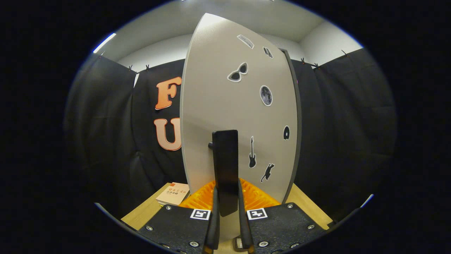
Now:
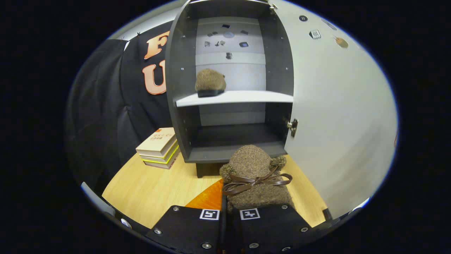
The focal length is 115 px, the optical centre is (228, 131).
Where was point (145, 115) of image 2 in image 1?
[156, 164]
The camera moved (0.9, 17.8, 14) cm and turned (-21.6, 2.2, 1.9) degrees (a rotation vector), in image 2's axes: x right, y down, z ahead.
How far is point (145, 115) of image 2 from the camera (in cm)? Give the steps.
In image 1: (156, 164)
Lens distortion: too large to triangulate
Depth by eye ≈ 75.6 cm
